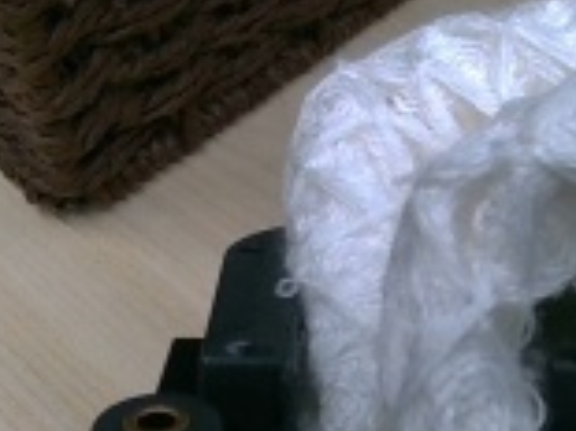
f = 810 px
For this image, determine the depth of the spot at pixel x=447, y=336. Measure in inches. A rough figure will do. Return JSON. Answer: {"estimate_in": 3}
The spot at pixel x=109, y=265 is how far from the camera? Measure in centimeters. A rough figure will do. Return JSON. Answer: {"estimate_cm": 17}
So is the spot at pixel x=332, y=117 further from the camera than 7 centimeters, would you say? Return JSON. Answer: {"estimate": true}
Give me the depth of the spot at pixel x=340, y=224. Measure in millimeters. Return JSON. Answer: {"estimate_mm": 90}
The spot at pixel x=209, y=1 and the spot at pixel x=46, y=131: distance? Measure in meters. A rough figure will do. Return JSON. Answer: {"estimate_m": 0.04}
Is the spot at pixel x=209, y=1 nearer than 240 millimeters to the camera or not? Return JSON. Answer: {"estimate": true}
